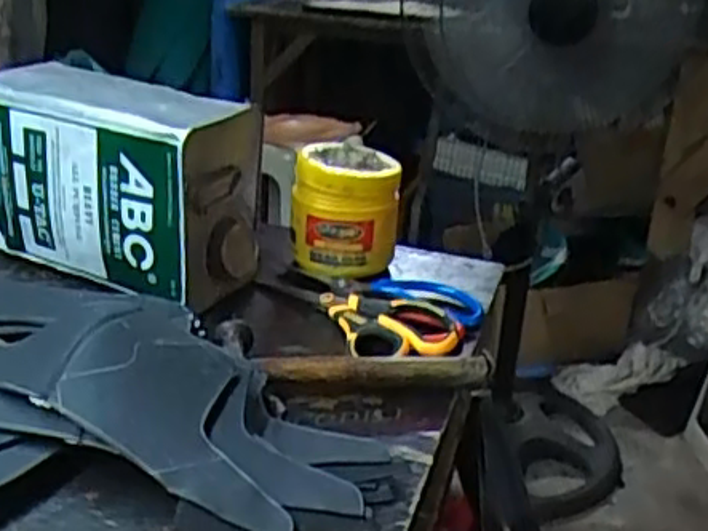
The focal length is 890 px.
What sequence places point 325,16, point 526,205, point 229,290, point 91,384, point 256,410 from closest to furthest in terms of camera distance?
1. point 91,384
2. point 256,410
3. point 229,290
4. point 526,205
5. point 325,16

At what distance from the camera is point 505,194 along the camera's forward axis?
2192 mm

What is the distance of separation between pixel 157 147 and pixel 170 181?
0.027 metres

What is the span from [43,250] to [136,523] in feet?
1.134

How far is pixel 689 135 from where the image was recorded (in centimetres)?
184.8

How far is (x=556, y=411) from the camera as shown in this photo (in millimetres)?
1836

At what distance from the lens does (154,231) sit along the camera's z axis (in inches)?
26.82

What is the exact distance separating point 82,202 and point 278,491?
0.330 metres

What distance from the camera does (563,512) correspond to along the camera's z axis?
159.8cm

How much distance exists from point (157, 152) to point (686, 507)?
1.353 metres

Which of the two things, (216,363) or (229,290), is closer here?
(216,363)

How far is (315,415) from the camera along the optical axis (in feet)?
1.928

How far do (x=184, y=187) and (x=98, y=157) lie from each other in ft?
0.256

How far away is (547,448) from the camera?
1.738m

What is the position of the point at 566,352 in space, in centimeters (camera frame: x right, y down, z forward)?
(46.1, 18.9, 196.3)

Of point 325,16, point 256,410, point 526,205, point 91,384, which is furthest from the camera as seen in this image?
point 325,16

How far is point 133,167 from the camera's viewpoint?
67.0 centimetres

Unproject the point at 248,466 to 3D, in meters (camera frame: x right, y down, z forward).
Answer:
(-0.059, 0.113, 0.501)

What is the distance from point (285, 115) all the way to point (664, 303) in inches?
35.38

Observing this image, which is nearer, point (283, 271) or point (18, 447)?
point (18, 447)

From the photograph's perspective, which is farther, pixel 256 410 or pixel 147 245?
pixel 147 245

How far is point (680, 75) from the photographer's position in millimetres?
1751

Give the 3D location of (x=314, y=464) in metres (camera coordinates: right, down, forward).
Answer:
(-0.023, 0.116, 0.519)
